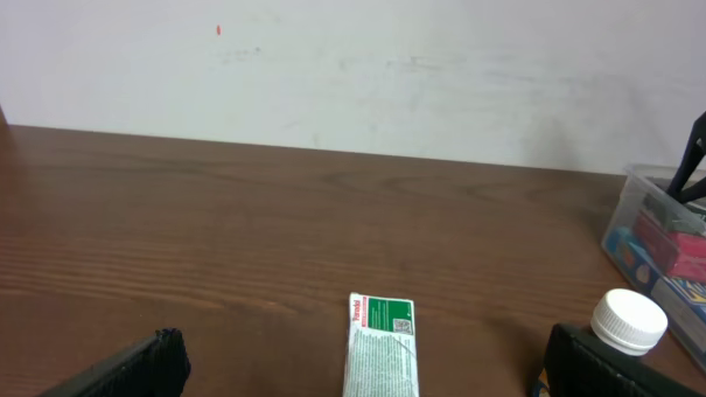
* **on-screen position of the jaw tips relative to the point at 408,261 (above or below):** below
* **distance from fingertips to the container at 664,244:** 14.9 in
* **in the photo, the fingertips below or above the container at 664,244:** below
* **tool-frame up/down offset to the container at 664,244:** down by 4.3 in
